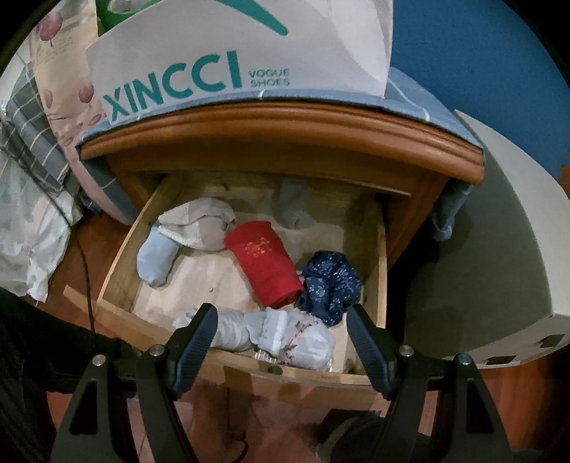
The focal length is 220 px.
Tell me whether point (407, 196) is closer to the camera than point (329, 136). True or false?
false
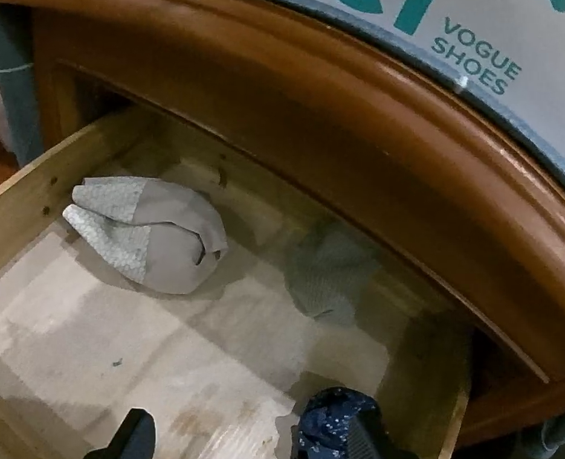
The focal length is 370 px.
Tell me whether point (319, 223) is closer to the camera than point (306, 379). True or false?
false
